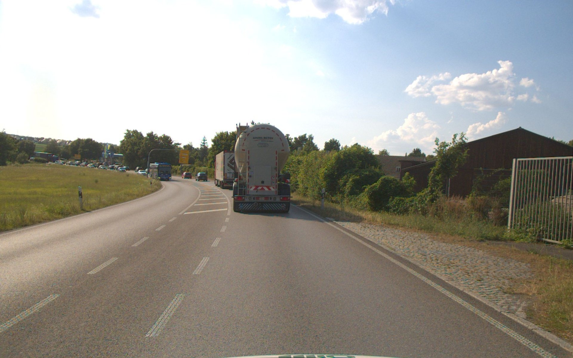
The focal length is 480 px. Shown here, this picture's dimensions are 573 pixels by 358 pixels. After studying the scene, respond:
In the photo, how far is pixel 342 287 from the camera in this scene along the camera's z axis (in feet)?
22.3

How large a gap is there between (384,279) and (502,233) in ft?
34.7

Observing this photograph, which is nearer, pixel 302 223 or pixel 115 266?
pixel 115 266

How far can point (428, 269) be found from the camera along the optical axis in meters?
8.40

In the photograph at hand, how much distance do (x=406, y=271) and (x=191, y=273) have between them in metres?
3.60

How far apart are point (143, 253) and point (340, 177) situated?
20.7 meters

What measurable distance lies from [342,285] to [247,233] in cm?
661

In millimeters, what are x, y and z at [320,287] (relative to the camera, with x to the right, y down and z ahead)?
(421, 1510, 6865)

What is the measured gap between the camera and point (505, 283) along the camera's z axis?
25.0ft

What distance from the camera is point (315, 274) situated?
7733mm

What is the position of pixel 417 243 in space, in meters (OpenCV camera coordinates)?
(3.16, 1.61, 12.06)

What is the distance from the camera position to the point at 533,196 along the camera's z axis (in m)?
15.7

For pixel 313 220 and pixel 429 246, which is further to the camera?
pixel 313 220

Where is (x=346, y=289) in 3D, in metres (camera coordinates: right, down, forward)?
(0.76, 1.50, 6.68)

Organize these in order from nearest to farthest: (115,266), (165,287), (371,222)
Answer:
(165,287) < (115,266) < (371,222)

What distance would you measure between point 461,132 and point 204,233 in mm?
11593

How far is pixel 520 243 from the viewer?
1353 cm

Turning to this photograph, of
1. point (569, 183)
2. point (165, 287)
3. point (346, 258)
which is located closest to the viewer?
point (165, 287)

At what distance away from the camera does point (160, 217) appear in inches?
711

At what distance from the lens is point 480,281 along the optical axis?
7.52 m

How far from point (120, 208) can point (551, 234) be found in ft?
59.0

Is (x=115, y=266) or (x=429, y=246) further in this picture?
(x=429, y=246)

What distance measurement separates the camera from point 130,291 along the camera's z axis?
646 cm
